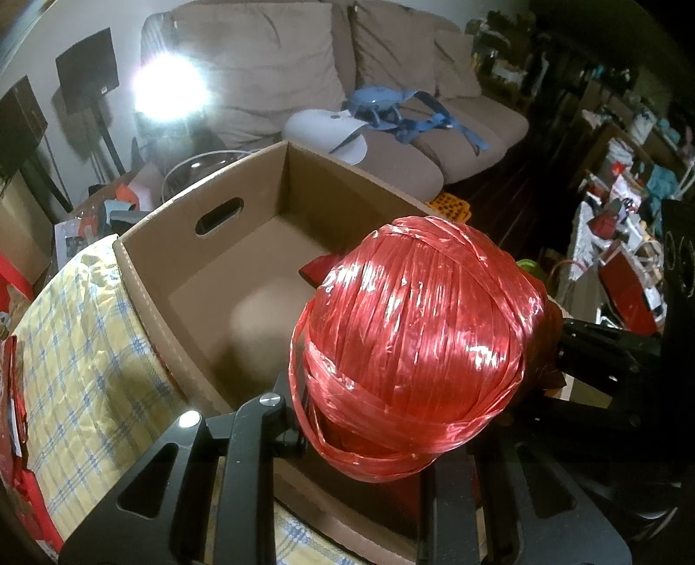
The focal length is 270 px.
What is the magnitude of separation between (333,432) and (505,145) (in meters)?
1.42

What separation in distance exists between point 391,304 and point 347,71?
1117 mm

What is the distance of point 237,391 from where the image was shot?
0.23 m

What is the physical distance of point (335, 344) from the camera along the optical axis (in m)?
0.07

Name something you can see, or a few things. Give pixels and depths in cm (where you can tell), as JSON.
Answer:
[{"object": "red packet", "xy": [319, 270]}, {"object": "red twine ball", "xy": [417, 343], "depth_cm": 6.1}, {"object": "yellow checked cloth", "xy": [82, 343]}, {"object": "cardboard box", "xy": [243, 226], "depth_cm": 32.7}]

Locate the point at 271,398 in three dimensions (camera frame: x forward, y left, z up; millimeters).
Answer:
(77, 23, -38)

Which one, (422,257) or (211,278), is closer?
(422,257)

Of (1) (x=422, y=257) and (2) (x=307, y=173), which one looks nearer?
(1) (x=422, y=257)

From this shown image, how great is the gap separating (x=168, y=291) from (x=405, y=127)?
2.695ft

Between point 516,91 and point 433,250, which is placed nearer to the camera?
point 433,250

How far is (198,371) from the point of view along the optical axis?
0.16 m

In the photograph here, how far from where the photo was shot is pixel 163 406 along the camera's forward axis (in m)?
0.15

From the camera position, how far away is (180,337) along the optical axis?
24.9 cm

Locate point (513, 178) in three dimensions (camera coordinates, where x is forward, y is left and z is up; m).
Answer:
(1.457, -1.129, 0.679)

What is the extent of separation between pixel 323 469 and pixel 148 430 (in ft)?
0.49

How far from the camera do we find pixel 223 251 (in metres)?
0.32

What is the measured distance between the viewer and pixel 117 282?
0.19 metres

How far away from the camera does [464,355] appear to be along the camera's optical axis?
60 mm
